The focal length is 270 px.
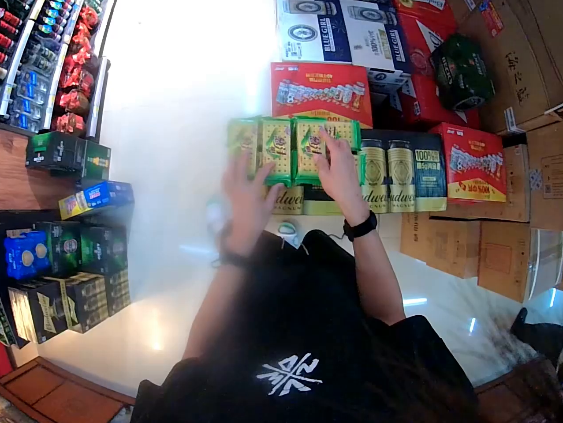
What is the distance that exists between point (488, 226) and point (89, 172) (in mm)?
1992

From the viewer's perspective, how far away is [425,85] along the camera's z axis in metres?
0.689

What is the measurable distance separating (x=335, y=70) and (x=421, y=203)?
42.4 centimetres

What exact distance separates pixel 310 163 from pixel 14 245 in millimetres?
1237

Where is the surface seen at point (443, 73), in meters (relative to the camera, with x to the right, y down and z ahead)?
(0.514, -0.401, 0.636)

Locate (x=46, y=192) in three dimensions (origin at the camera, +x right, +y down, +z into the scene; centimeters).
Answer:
(-125.9, -10.0, 105.6)

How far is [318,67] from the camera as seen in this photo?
2.220 ft

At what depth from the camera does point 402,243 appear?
141.7 cm

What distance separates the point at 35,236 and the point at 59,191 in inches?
14.26

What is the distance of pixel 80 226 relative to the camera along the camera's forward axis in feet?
3.787

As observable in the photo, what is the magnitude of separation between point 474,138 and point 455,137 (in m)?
0.083

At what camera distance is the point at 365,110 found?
2.231 feet

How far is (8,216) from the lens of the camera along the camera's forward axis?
0.810 m

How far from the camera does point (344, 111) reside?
2.221ft

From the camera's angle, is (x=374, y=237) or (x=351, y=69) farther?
(x=351, y=69)

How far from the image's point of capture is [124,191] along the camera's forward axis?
135.7cm

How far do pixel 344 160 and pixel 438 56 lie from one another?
1.929 feet

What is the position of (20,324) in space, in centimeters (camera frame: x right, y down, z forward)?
(-109.6, 52.0, 67.8)

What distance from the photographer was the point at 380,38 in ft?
2.234
